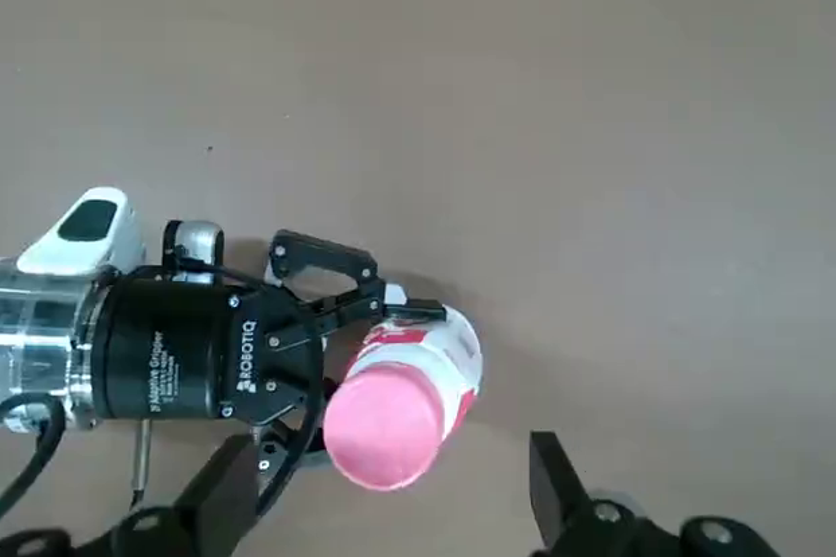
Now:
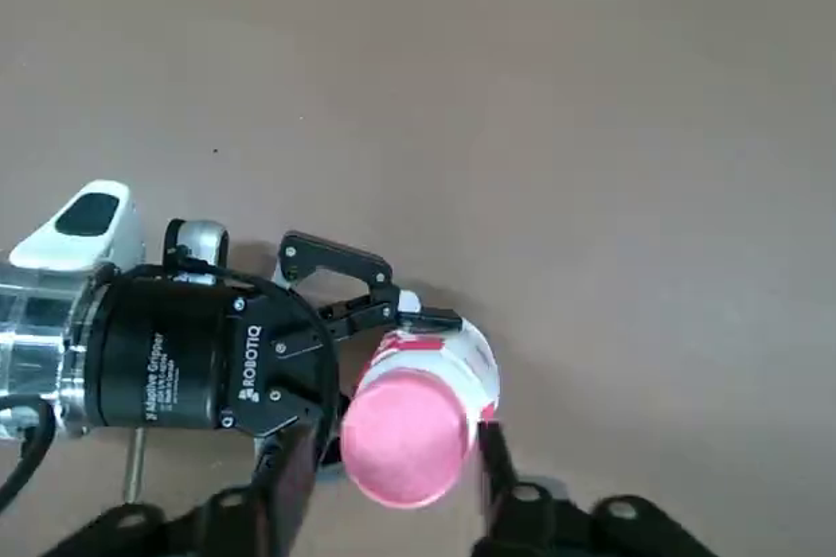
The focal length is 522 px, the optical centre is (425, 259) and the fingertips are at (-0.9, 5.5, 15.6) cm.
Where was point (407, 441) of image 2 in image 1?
[387, 429]
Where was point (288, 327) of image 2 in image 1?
[280, 322]
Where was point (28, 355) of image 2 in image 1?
[39, 355]
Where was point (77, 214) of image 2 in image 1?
[78, 220]
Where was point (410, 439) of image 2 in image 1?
[390, 427]
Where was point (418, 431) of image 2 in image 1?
[398, 419]
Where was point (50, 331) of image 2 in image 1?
[57, 332]
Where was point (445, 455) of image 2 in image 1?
[423, 440]
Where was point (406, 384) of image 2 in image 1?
[387, 376]
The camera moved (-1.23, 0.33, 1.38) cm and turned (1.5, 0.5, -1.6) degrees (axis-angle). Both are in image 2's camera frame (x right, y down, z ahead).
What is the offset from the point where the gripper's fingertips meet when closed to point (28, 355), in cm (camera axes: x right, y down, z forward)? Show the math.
In image 1: (39, 355)
Lens distortion: small
Without the rotation = (39, 355) rotated by (-1.5, -0.5, 1.6) degrees = (27, 359)
Disparity in y = 359 − 355 = 4 px, too small to triangulate
Estimated depth ≈ 20.8 cm
Right of the camera ≈ -16.0 cm
Down from the camera ≈ 3.9 cm
Offset = (right, down, depth) − fingertips = (-16.0, 3.9, 20.8) − (-0.9, 5.5, 15.6) = (-15.1, -1.6, 5.2) cm
Would closing now pinch that exact spot? no
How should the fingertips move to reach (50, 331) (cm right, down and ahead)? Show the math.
In image 1: (57, 332)
Lens distortion: small
Without the rotation = (57, 332) rotated by (-1.5, -0.5, 1.6) degrees = (47, 336)
Disparity in y = 336 − 331 = 5 px, too small to triangulate
Estimated depth ≈ 21.1 cm
Right of the camera ≈ -15.3 cm
Down from the camera ≈ 3.0 cm
Offset = (right, down, depth) − fingertips = (-15.3, 3.0, 21.1) − (-0.9, 5.5, 15.6) = (-14.4, -2.5, 5.5) cm
Would closing now pinch that exact spot? no
